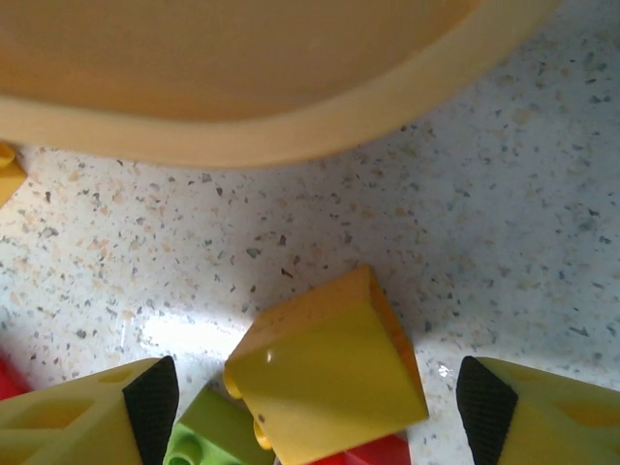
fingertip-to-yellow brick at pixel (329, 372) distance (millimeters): 8
